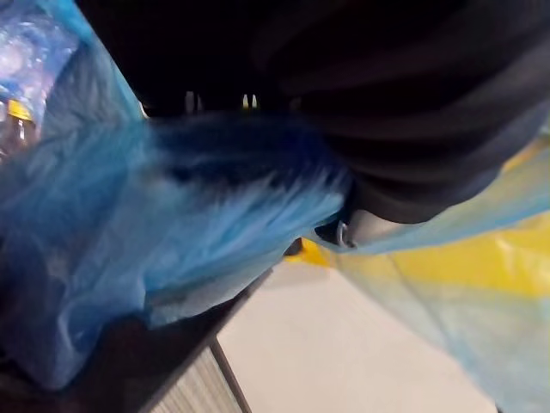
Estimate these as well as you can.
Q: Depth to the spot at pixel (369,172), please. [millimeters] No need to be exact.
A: 67
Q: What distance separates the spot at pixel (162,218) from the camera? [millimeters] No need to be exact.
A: 82
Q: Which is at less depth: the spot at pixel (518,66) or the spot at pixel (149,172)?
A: spot at pixel (518,66)
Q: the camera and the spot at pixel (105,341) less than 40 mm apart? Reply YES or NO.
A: NO
